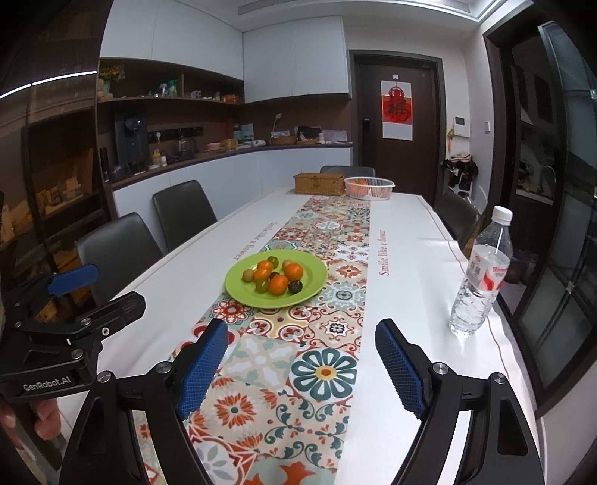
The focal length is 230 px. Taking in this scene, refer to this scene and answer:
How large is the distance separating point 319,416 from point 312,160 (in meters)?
2.069

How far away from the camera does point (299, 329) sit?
368 millimetres

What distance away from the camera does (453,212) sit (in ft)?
2.393

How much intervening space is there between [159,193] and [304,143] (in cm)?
144.4

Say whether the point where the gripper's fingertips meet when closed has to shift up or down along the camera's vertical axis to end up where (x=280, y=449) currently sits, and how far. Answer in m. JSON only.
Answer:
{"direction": "down", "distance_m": 0.183}

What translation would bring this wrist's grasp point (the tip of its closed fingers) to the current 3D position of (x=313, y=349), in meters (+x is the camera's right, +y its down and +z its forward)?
(0.017, 0.104, 0.203)

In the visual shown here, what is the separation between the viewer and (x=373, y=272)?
509mm

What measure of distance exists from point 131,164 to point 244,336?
144.1cm

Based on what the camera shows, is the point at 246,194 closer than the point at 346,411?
No

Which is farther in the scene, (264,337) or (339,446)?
(264,337)

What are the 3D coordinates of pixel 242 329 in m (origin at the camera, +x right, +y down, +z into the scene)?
(-0.102, 0.125, 0.371)

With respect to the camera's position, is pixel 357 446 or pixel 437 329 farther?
pixel 437 329

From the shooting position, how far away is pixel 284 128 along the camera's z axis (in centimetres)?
213.6

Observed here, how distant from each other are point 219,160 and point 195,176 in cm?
29.7

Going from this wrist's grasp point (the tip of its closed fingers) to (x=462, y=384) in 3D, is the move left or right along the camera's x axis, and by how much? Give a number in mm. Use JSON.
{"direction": "right", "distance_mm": 60}

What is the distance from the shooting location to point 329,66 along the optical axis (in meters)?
1.497

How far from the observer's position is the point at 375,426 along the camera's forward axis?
21.1 cm

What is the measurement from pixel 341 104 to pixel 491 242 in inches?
87.12

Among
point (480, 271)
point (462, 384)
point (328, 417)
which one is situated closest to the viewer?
point (462, 384)

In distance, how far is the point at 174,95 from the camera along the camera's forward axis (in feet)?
3.807

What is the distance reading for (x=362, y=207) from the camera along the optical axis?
938mm

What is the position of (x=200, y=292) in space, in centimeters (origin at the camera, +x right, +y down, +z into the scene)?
(-22.3, 7.9, 46.9)

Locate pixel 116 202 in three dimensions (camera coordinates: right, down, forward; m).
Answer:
(-0.872, -0.256, 0.800)

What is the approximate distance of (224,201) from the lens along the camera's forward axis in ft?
5.362

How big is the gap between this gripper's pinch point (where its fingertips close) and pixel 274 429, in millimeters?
193

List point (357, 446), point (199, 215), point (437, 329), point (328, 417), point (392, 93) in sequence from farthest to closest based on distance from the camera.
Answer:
point (392, 93) > point (199, 215) > point (437, 329) > point (328, 417) > point (357, 446)

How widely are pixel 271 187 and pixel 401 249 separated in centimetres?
183.2
